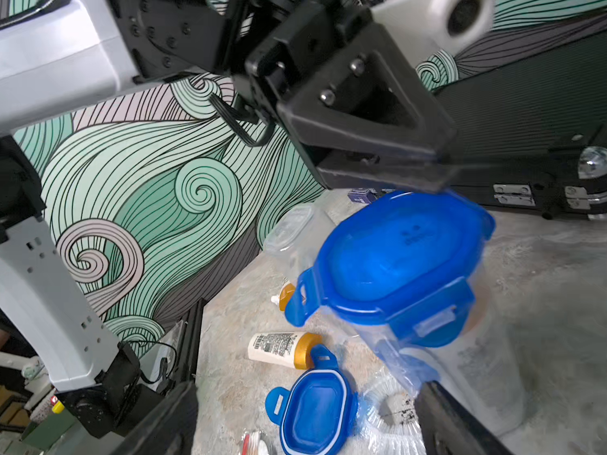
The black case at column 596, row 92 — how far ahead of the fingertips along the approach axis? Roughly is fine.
Roughly 21 centimetres.

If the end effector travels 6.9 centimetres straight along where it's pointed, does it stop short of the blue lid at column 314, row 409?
Yes.

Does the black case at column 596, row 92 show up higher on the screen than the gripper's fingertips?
Yes.

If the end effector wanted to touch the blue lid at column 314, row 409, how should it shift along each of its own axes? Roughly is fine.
Move the gripper 1 centimetre right, 18 centimetres down and 11 centimetres forward.

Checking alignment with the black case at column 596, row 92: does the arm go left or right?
From what I can see, right.

